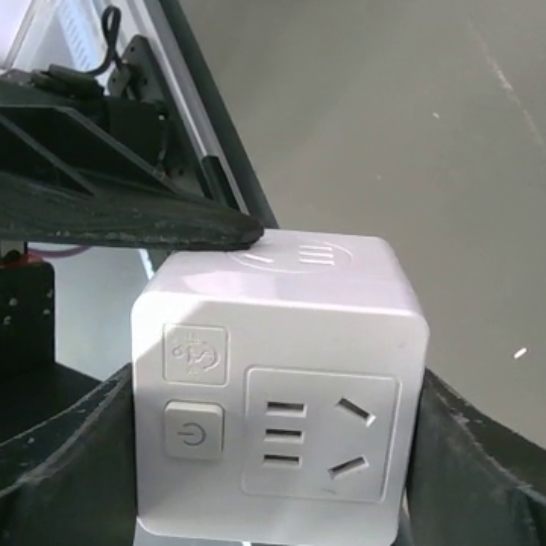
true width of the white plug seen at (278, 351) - 58 mm
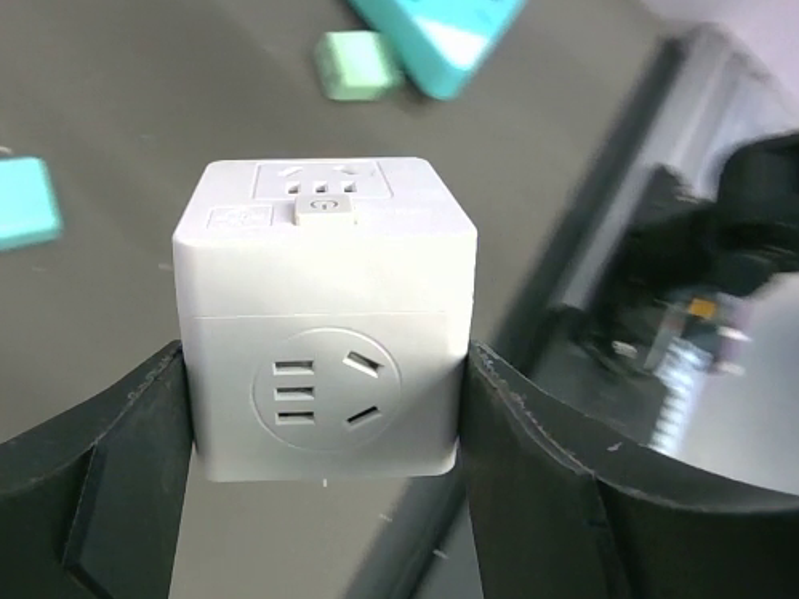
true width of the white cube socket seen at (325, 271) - 56 mm
